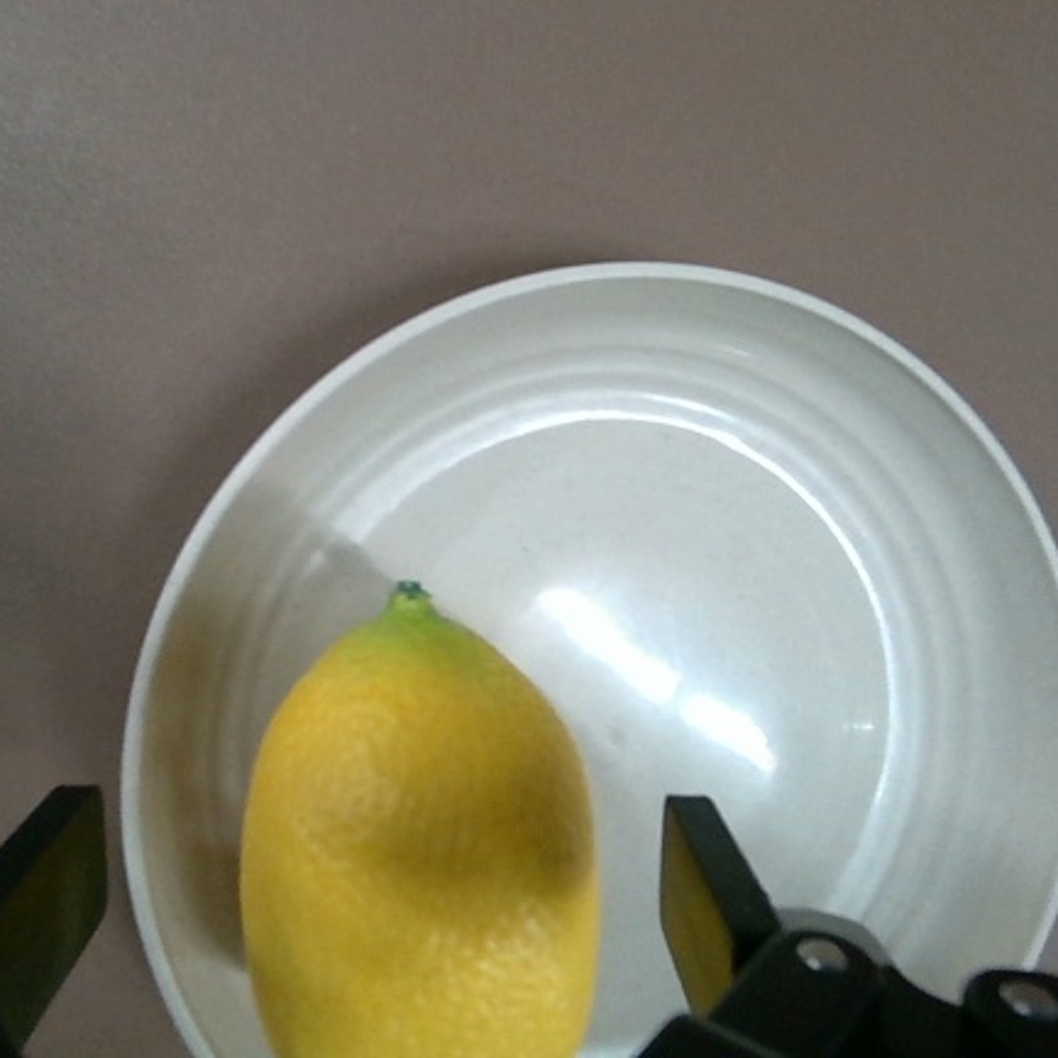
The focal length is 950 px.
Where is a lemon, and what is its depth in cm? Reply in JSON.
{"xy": [419, 831], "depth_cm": 13.9}
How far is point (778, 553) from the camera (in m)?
0.208
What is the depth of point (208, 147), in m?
0.189
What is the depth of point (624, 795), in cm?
20.4
